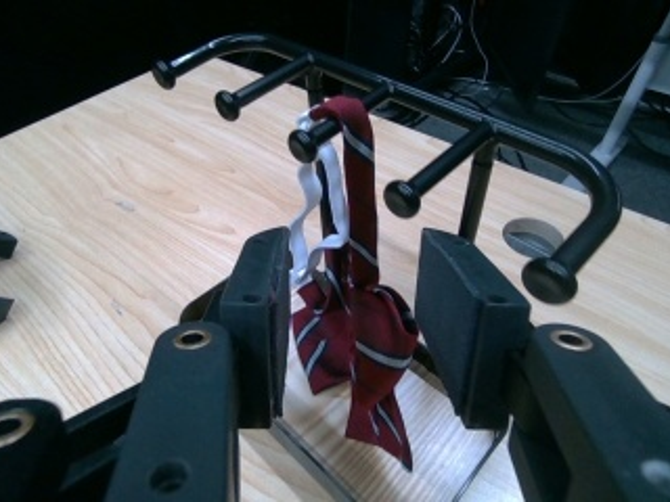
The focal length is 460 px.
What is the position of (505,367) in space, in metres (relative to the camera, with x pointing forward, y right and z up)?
(0.077, 0.029, -0.020)

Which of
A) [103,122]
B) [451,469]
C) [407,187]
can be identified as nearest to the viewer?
[407,187]

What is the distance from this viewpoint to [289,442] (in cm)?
24.9

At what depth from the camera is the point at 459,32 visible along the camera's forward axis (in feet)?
5.767

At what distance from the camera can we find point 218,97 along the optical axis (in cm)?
18.0

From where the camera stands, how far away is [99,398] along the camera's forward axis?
29.3cm

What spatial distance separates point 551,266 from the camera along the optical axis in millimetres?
115

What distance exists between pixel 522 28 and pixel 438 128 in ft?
1.337

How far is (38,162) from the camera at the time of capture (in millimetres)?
483

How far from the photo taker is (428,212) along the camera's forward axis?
0.415 metres

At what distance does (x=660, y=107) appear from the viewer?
5.572 feet

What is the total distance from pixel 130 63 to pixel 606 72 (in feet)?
5.270

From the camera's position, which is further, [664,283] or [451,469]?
[664,283]

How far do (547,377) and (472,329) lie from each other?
0.050ft

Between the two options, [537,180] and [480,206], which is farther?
[537,180]

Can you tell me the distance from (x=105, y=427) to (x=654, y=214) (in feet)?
5.304

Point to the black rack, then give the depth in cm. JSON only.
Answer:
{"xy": [461, 109], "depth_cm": 16.7}

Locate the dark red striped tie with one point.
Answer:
(356, 314)

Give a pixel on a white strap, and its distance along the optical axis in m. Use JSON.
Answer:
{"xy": [308, 210], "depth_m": 0.225}

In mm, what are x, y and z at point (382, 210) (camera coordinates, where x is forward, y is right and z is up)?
(417, 43, 37)
